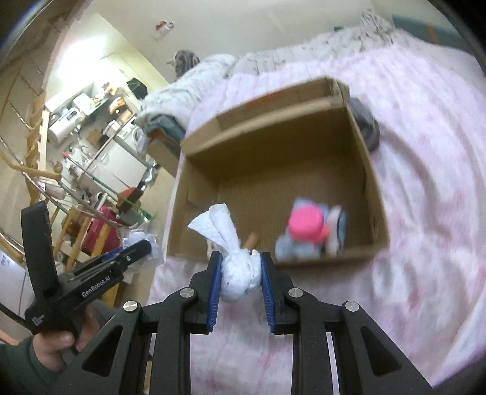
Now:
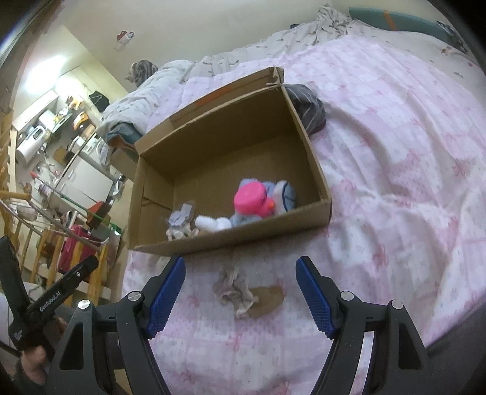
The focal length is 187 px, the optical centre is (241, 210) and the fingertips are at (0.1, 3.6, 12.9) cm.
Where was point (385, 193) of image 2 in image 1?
[428, 232]
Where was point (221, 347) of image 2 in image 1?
[252, 362]
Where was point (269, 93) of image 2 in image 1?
[332, 111]
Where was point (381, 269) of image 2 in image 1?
[413, 310]
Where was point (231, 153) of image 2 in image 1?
[282, 165]
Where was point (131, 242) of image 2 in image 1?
[172, 248]
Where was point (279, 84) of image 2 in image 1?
[344, 104]
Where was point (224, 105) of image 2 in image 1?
[282, 116]
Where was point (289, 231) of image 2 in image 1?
[338, 262]
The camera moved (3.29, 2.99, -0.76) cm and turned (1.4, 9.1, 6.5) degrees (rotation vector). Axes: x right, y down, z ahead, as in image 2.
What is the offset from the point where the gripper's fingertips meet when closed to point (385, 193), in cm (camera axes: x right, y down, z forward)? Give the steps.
Match in image 1: (428, 232)
Lens distortion: too large to triangulate
Estimated depth ≈ 20.8 cm
Right of the camera ≈ 20.4 cm
Down from the camera ≈ -2.5 cm
Offset = (right, down, depth) - fingertips = (20.4, -2.5, 20.8) - (0.1, 3.6, 12.9) = (20.3, -6.1, 7.9) cm
Would closing now pinch that exact spot? no
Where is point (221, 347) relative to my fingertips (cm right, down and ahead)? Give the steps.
Match in image 1: (252, 362)
Lens distortion: too large to triangulate
Estimated depth ≈ 19.1 cm
Right of the camera ≈ -2.5 cm
Down from the camera ≈ 17.4 cm
Offset = (right, down, depth) - fingertips = (-2.5, 17.4, 19.1) - (0.1, 3.6, 12.9) = (-2.6, 13.8, 6.2) cm
Would closing now pinch that exact spot? no
